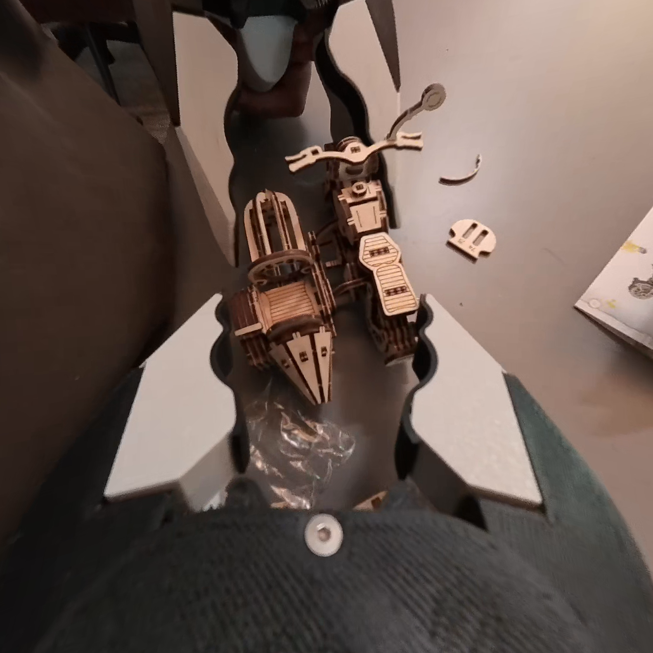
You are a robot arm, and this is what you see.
Along the camera's viewing axis, the motorcycle seen at x=368, y=220 is 146 millimeters out.
From the motorcycle seen at x=368, y=220 to the point at x=460, y=440 it is 107 millimeters.
Going straight from the point at x=135, y=126 to the point at x=113, y=420 covers 210 millimeters.
A straight line from the point at x=161, y=398 to the point at x=273, y=358 would be 68 millimeters long.
The point at x=273, y=358 lies at roughly 145 millimeters from the camera.
